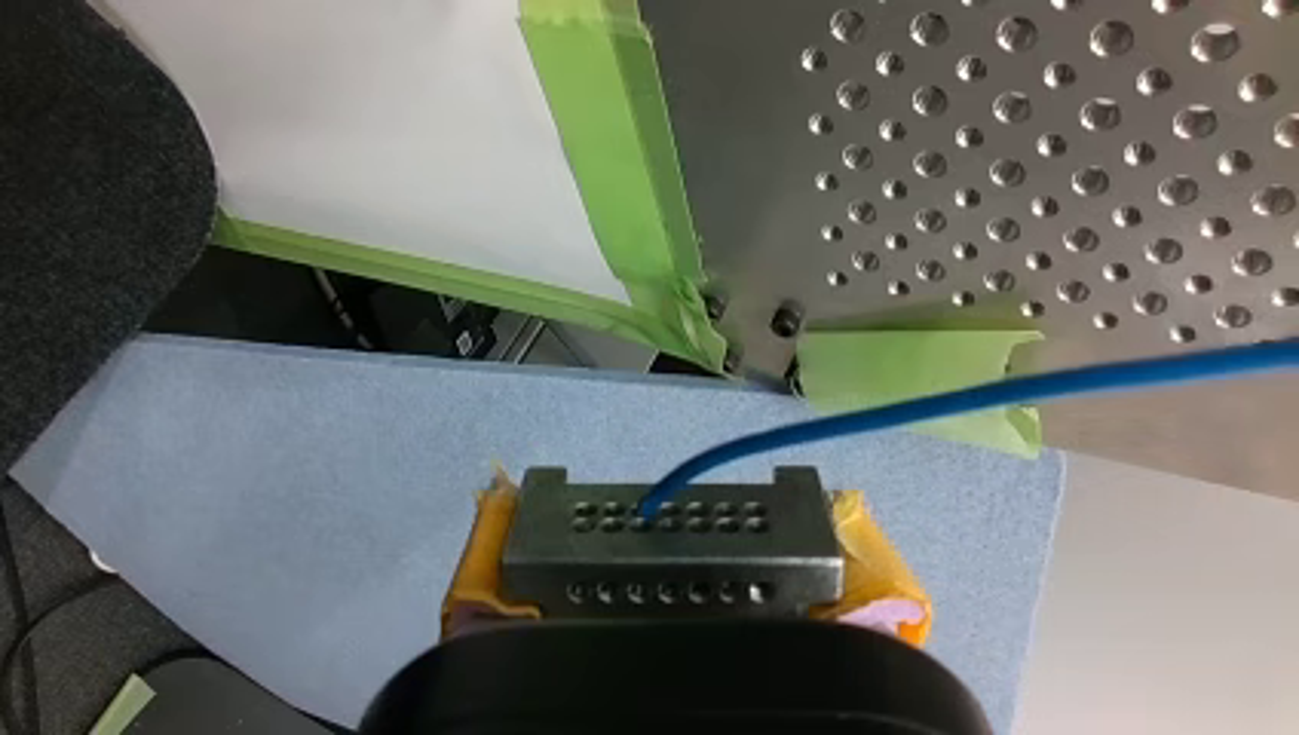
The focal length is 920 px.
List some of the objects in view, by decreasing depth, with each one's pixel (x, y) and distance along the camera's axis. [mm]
green tape: [519, 295]; 413 mm
white board: [427, 130]; 342 mm
green tape: [837, 369]; 336 mm
green tape: [595, 62]; 277 mm
perforated metal plate: [1110, 179]; 233 mm

